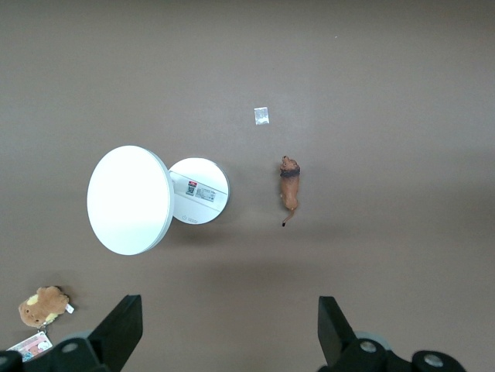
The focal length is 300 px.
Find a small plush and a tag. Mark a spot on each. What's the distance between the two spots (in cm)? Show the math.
Small plush: pixel (43, 306), depth: about 54.2 cm
Tag: pixel (29, 348), depth: about 57.6 cm
Offset in the image plane: about 10.5 cm
Depth offset = 57.6 - 54.2 = 3.4 cm
Distance = sqrt(offset in the image plane^2 + depth offset^2) = sqrt(10.5^2 + 3.4^2) = 11.0 cm
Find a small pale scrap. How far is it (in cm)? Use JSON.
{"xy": [261, 119], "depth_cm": 54.4}
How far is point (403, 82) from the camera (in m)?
0.537
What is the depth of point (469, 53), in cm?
53.2
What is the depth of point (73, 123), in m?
0.548
